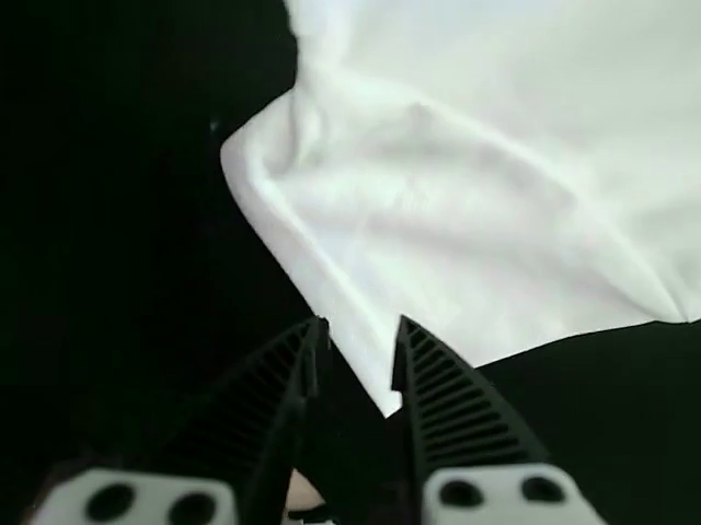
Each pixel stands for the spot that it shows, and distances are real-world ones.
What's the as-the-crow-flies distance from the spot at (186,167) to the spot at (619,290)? Approx. 15.4 centimeters.
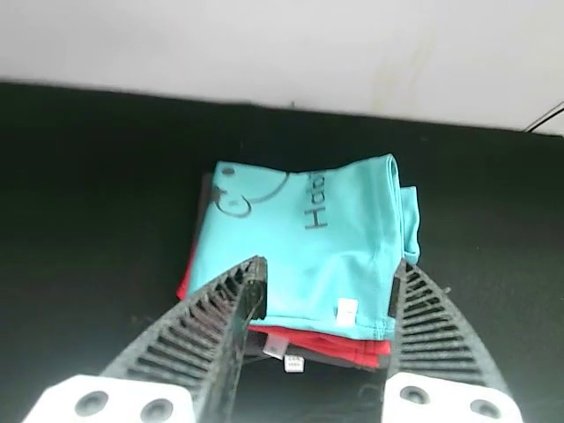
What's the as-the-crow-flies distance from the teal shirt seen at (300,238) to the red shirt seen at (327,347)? Approx. 8.7 centimeters.
